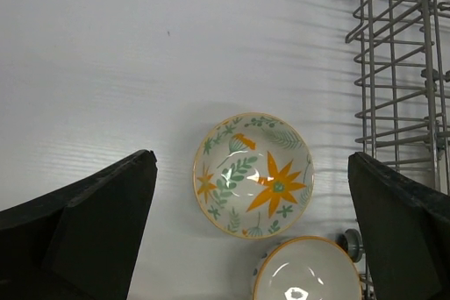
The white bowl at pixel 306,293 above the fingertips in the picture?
nope
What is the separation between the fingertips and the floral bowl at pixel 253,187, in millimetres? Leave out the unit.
231
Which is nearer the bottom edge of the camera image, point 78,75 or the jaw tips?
the jaw tips
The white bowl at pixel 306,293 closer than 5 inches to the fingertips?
nope
